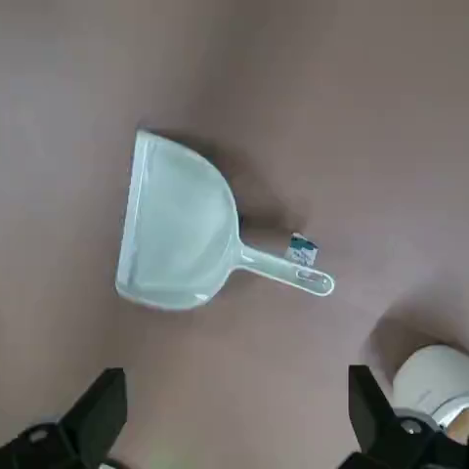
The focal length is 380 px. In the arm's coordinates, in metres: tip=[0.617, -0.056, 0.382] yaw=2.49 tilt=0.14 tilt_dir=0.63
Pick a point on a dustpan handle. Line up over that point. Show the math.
Dustpan handle: at (265, 264)
Spot straight below the gripper: (266, 207)
Gap right in the picture: about -0.002 m
Gap up in the picture: about -0.080 m
Picture right, in the arm's axes = (cos(yaw), sin(yaw)) = (cos(2.49), sin(2.49)) = (-0.795, 0.606)
Picture up, in the arm's axes = (-sin(yaw), cos(yaw)) = (-0.606, -0.795)
Move = gap right * picture right + gap up * picture up = -0.002 * (-0.795, 0.606) + (-0.080) * (-0.606, -0.795) = (0.050, 0.062) m
New position = tip + move = (0.617, -0.056) + (0.050, 0.062) = (0.667, 0.006) m
Distance to move = sqrt(0.050^2 + 0.062^2) = 0.080 m
Lined up before the move (within 0.02 m)? 0.080 >= 0.02, so no
